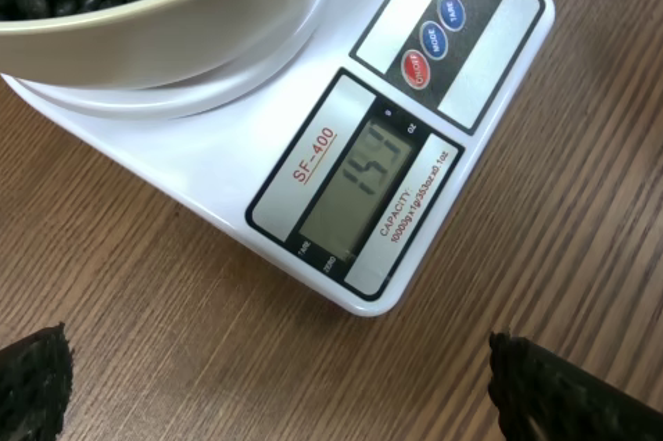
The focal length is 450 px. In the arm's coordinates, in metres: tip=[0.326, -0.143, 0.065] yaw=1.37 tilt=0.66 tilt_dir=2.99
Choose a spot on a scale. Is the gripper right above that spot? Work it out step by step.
Scale: at (193, 140)
Going straight down, the gripper lands at: (296, 326)
Offset right in the image ~ -0.037 m
Offset up in the image ~ 0.066 m
Image right, in the arm's axes = (cos(yaw), sin(yaw)) = (cos(1.37), sin(1.37)) = (0.199, 0.980)
Image up, in the arm's axes = (-sin(yaw), cos(yaw)) = (-0.980, 0.199)
Move = offset right * image right + offset up * image up = -0.037 * (0.199, 0.980) + 0.066 * (-0.980, 0.199) = (-0.072, -0.023) m
Goal = tip + move = (0.326, -0.143) + (-0.072, -0.023) = (0.254, -0.166) m
Distance to move = sqrt((-0.072)**2 + (-0.023)**2) = 0.076 m
Lined up (within 0.02 m)? 0.076 >= 0.02, so no
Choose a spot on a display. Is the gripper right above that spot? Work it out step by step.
Display: at (366, 183)
Going straight down, the gripper lands at: (296, 326)
Offset right in the image ~ 0.025 m
Offset up in the image ~ 0.051 m
Image right, in the arm's axes = (cos(yaw), sin(yaw)) = (cos(1.37), sin(1.37)) = (0.199, 0.980)
Image up, in the arm's axes = (-sin(yaw), cos(yaw)) = (-0.980, 0.199)
Move = offset right * image right + offset up * image up = 0.025 * (0.199, 0.980) + 0.051 * (-0.980, 0.199) = (-0.045, 0.035) m
Goal = tip + move = (0.326, -0.143) + (-0.045, 0.035) = (0.281, -0.108) m
Distance to move = sqrt((-0.045)**2 + 0.035**2) = 0.057 m
Lined up (within 0.02 m)? 0.057 >= 0.02, so no
